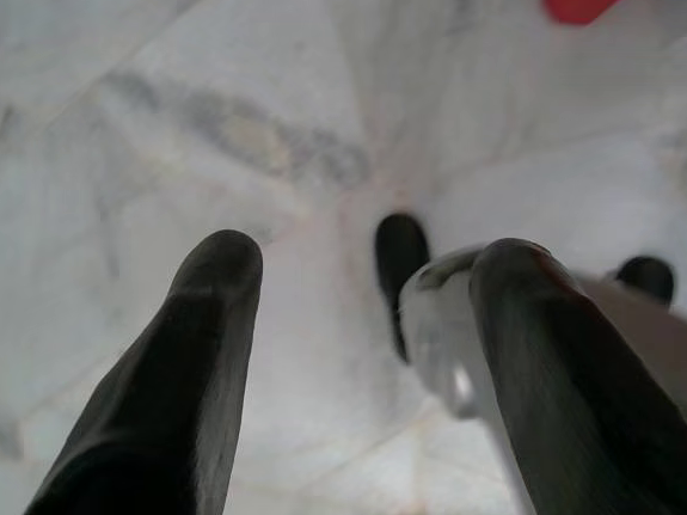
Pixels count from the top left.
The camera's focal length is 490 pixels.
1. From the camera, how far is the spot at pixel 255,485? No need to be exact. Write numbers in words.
Sixty-eight centimetres
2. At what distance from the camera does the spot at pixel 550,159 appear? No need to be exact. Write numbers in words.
Sixty-one centimetres
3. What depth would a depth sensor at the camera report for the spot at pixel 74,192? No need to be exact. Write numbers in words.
Sixty-eight centimetres
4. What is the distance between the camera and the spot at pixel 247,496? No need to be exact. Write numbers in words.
Sixty-eight centimetres
